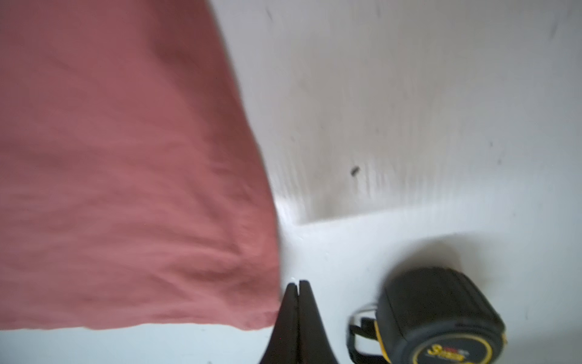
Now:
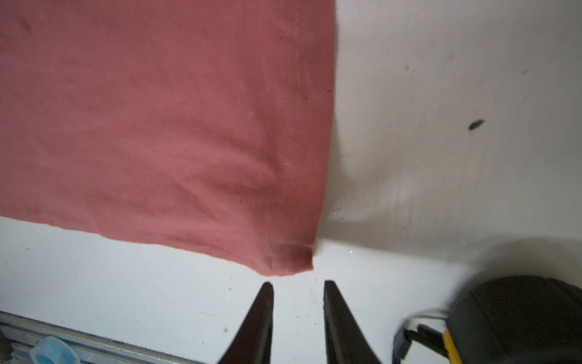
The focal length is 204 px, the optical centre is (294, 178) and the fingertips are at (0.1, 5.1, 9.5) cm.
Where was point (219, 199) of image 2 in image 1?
[194, 286]
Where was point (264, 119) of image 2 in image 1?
[218, 220]
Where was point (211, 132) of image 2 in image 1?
[175, 234]
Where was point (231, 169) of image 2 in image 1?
[199, 258]
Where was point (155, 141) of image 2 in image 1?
[125, 246]
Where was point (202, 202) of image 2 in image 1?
[179, 288]
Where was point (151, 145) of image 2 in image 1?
[122, 249]
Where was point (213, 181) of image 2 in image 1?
[186, 270]
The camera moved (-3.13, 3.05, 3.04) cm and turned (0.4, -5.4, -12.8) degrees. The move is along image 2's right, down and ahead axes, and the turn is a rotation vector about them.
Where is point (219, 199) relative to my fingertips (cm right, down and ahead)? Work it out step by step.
Match in image 1: (194, 286)
Lens distortion: small, but non-square pixels can throw off triangulation
Estimated depth ≈ 10.6 cm
Right of the camera = (x − centre x) × depth ÷ focal length = (219 − 294) × 10.6 ÷ 204 = -3.9 cm
Down from the camera = (y − centre y) × depth ÷ focal length = (199 − 178) × 10.6 ÷ 204 = 1.1 cm
Offset = (right, down, depth) − fingertips = (-3.9, 1.1, 10.6) − (0.1, 5.1, 9.5) = (-4.0, -4.0, 1.1) cm
Between the fingers? no
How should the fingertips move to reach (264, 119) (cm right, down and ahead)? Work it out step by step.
Match in image 1: (218, 220)
Lens distortion: small, but non-square pixels can throw off triangulation
Estimated depth ≈ 9.1 cm
Right of the camera = (x − centre x) × depth ÷ focal length = (264 − 294) × 9.1 ÷ 204 = -1.3 cm
Down from the camera = (y − centre y) × depth ÷ focal length = (119 − 178) × 9.1 ÷ 204 = -2.6 cm
Offset = (right, down, depth) − fingertips = (-1.3, -2.6, 9.1) − (0.1, 5.1, 9.5) = (-1.4, -7.7, -0.4) cm
Between the fingers? no
